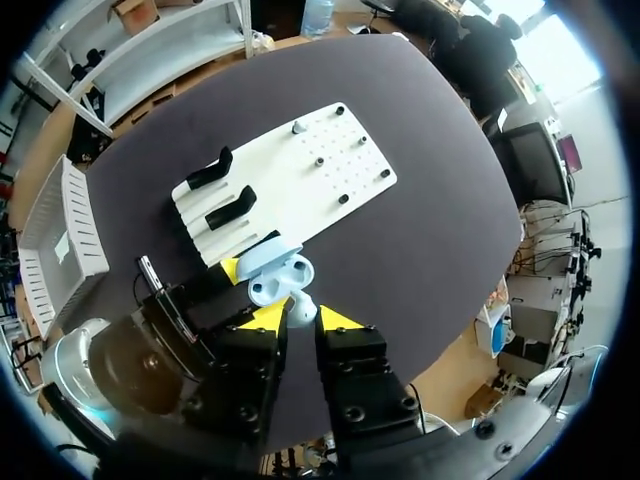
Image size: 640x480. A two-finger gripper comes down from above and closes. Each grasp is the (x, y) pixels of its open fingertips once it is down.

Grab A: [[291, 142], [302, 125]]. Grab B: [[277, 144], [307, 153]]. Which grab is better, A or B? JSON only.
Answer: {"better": "A", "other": "misses"}

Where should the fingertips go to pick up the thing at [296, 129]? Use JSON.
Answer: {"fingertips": [[282, 131], [314, 136]]}

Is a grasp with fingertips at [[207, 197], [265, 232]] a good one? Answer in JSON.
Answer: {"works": false, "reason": "blocked"}

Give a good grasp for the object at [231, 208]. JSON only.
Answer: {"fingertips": [[225, 197], [242, 226]]}

